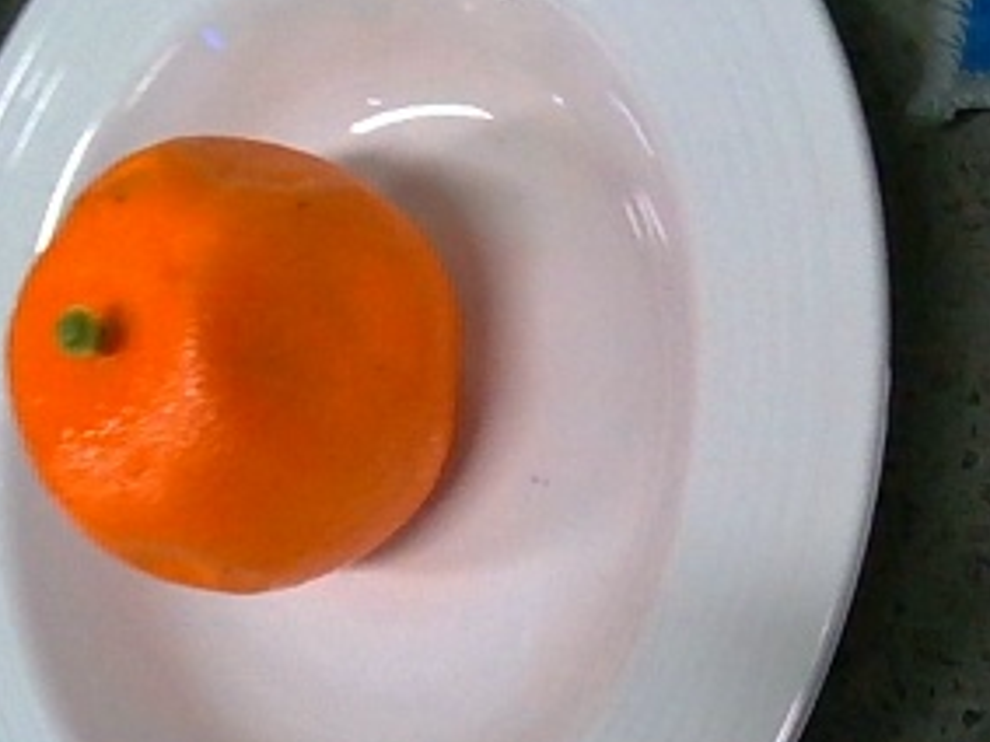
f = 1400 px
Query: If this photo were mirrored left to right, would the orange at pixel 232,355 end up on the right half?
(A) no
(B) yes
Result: (B) yes
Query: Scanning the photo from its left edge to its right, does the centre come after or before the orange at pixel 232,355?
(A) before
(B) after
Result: (B) after
